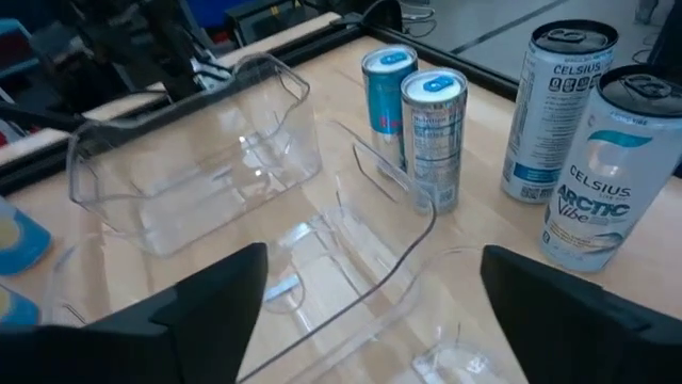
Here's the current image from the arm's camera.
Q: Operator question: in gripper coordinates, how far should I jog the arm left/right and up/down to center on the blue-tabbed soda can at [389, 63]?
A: right by 0.032 metres, up by 0.056 metres
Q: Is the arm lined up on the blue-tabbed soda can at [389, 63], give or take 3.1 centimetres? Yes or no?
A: no
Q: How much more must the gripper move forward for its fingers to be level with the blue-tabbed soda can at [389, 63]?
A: 0.243 metres
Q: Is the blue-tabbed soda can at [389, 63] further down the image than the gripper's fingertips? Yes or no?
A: no
